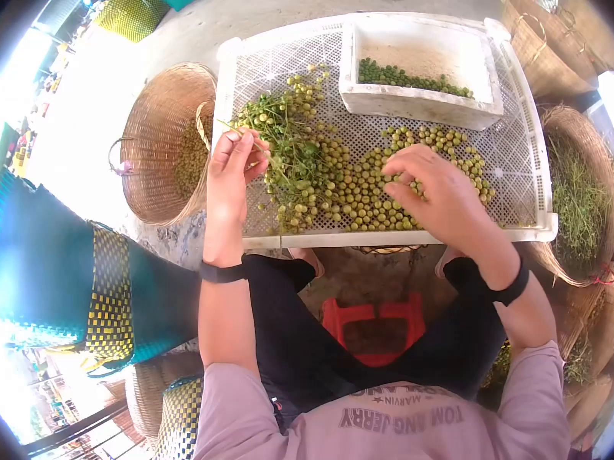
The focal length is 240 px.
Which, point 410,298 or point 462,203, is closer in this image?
point 462,203

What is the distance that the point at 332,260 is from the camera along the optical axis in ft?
3.103

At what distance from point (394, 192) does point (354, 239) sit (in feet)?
0.697

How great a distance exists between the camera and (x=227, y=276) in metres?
0.519

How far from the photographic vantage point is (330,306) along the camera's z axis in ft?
3.007

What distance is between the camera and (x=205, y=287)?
0.290 meters

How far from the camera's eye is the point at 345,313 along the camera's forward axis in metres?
0.818

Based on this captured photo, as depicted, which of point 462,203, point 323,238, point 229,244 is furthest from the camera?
point 323,238

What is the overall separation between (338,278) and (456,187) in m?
0.788

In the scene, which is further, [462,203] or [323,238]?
[323,238]

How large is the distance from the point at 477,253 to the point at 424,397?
0.196m

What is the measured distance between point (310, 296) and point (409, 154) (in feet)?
2.746

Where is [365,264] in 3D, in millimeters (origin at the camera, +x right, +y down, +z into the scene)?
(230, 134, 904)

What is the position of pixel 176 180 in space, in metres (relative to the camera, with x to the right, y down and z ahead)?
(-0.637, -0.248, 1.007)

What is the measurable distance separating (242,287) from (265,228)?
23.5 cm

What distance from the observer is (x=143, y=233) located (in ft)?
4.451

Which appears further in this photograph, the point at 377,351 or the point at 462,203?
the point at 377,351

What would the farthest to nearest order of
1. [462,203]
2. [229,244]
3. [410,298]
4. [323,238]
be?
[410,298], [323,238], [229,244], [462,203]

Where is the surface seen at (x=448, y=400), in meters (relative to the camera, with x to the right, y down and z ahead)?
(0.181, 0.219, 0.203)

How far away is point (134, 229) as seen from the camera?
1.339 m

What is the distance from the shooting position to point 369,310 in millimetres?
797

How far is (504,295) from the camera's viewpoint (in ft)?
0.621

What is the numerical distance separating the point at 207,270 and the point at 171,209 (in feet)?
2.488
